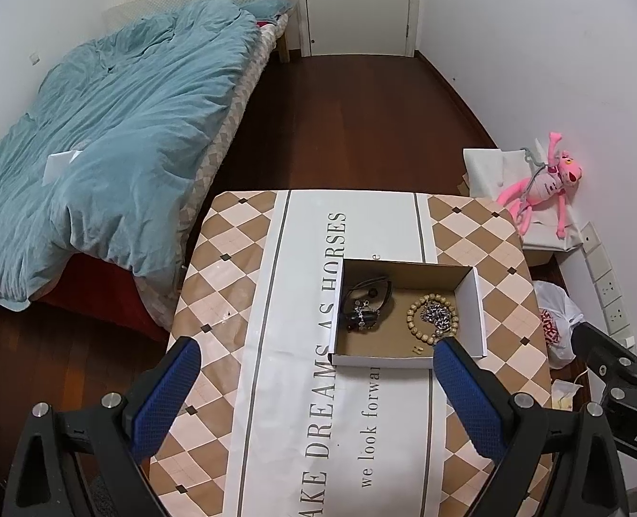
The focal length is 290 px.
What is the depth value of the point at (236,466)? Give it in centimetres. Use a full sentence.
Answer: Looking through the camera, the point at (236,466) is about 28.7cm away.
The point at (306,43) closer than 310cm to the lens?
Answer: yes
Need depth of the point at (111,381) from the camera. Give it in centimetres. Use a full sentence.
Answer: From the viewpoint of this photo, the point at (111,381) is 75.1cm away.
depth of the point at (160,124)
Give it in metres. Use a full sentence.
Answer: From the viewpoint of this photo, the point at (160,124) is 0.457m away.
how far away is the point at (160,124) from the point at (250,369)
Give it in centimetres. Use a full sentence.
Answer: The 3D distance between the point at (250,369) and the point at (160,124) comes to 46.7cm.
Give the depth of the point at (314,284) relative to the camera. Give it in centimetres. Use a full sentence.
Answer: In camera coordinates, the point at (314,284) has a depth of 42.0cm.
